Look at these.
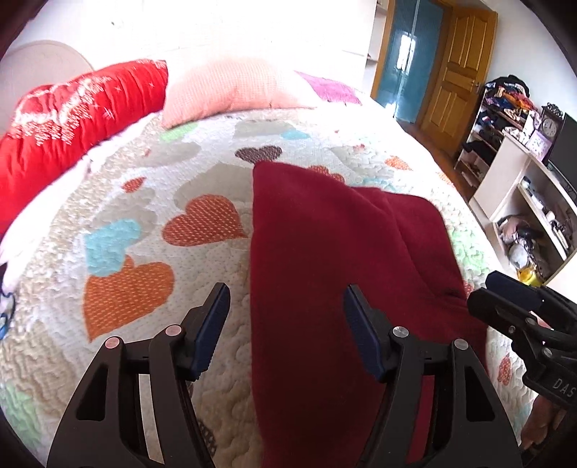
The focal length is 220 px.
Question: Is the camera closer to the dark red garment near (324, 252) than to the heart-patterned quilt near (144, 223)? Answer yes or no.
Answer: yes

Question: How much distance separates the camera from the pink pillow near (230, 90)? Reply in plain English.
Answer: It's about 42.6 centimeters away.

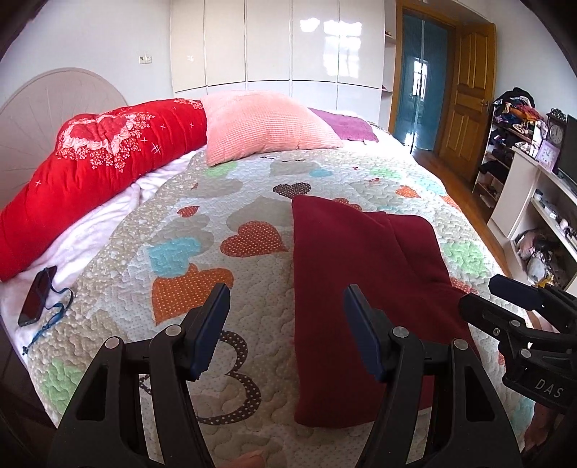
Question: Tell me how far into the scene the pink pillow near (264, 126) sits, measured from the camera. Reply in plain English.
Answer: Close to 55.9 centimeters.

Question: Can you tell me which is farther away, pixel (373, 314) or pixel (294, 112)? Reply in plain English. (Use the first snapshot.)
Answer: Pixel (294, 112) is the farther one.

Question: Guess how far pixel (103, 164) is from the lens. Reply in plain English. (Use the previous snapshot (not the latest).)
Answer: 32.3 centimeters from the camera.

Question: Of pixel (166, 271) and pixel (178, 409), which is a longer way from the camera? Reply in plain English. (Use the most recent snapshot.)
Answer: The more distant is pixel (166, 271).

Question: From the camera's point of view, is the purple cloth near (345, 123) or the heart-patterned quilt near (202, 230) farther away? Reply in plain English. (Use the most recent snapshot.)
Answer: The purple cloth is the farther one.

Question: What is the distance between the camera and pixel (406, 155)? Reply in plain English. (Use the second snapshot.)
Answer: That's 71.1 centimeters.

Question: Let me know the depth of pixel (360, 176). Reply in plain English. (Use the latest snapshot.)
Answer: Roughly 51.1 centimeters.

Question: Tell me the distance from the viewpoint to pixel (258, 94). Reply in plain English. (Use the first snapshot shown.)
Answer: The camera is 46.5 centimeters from pixel (258, 94).

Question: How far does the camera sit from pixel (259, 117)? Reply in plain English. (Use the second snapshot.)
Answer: About 55.6 centimeters from the camera.

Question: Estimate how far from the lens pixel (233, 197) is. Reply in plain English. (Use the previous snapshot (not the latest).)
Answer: 27.9 centimeters or so.

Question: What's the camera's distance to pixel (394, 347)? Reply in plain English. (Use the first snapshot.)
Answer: It's roughly 6.8 centimeters from the lens.

